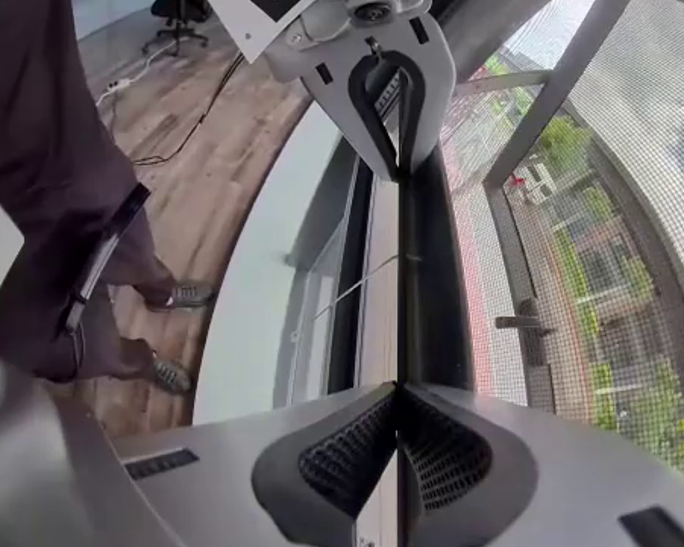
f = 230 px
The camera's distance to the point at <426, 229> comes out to 5in.
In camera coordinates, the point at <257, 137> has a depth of 59in.
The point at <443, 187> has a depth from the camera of 5in.
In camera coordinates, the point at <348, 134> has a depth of 6in.
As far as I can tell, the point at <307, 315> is 41in from the camera.
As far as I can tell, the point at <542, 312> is 11in from the camera.
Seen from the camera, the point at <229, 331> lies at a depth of 38in.
